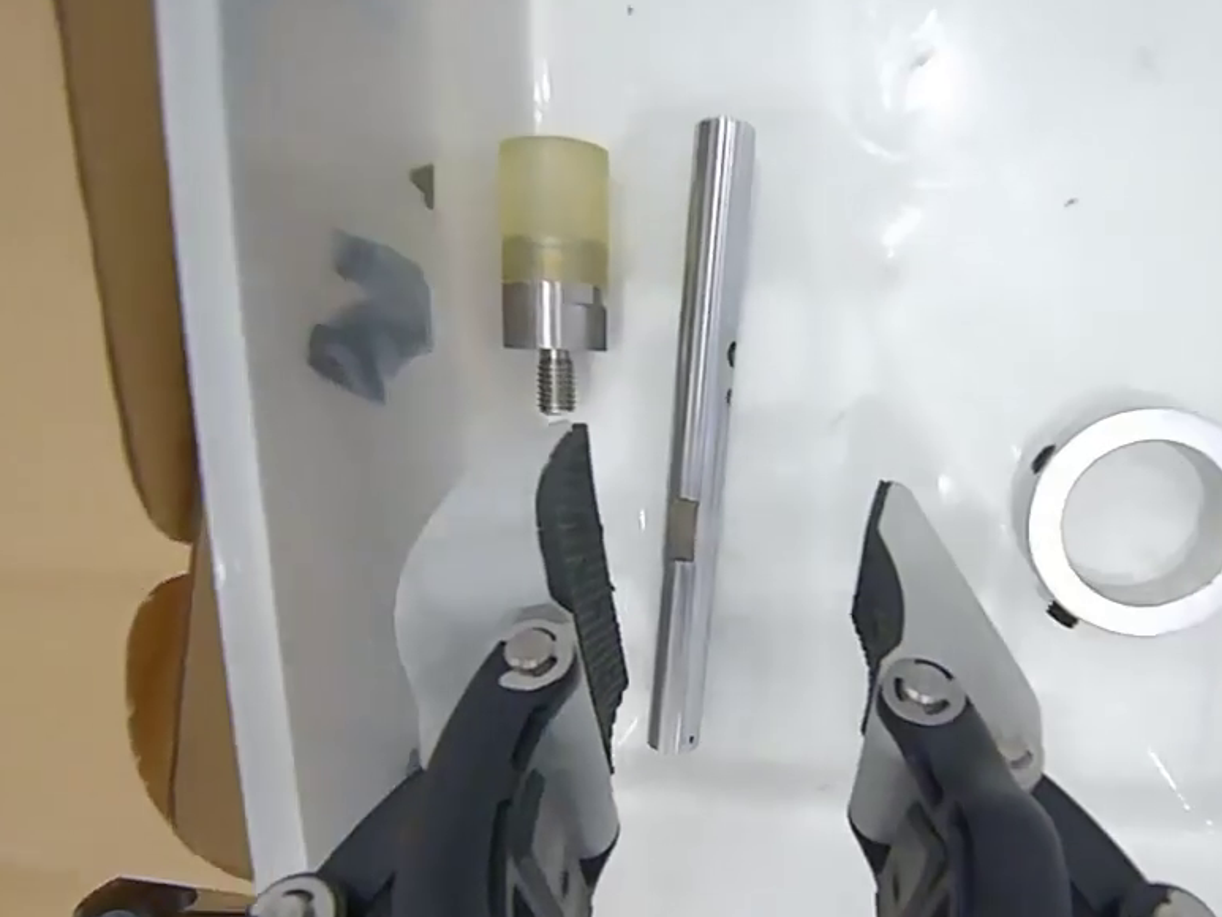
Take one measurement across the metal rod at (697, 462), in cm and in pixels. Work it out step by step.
Physical span ≈ 15.8 cm
Endpoints: (671, 752), (728, 119)
Apparent span = sqrt((728 - 671)^2 + (752 - 119)^2) = 636 px
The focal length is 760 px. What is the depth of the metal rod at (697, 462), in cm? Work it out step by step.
Depth = focal length * physical span / apparent span = 760 * 15.8 / 636 = 18.9 cm
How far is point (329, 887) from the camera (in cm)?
7.3
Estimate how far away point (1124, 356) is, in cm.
16.8
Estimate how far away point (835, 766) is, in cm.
19.4
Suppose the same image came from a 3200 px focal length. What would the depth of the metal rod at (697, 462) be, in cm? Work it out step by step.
Depth = focal length * physical span / apparent span = 3200 * 15.8 / 636 = 79.5 cm
